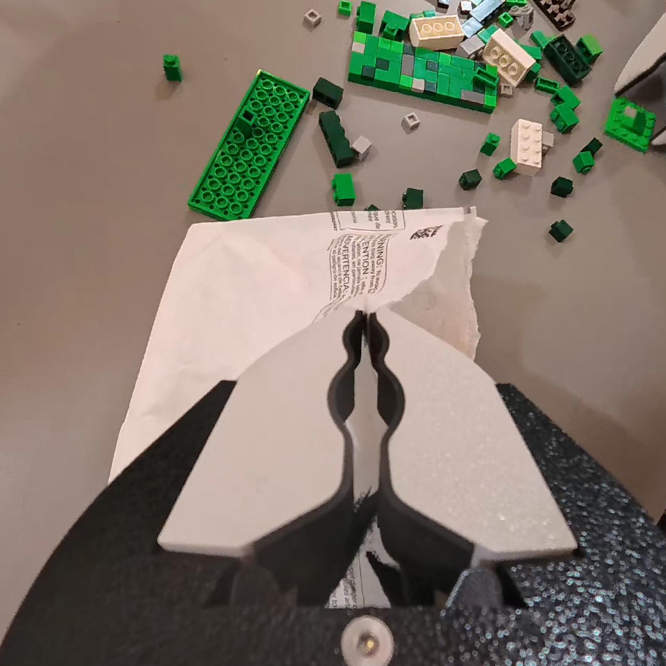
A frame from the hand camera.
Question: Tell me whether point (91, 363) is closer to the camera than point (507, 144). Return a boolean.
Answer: True

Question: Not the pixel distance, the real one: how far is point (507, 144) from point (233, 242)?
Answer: Approx. 19.0 cm.

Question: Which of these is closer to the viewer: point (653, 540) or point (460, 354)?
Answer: Point (653, 540).

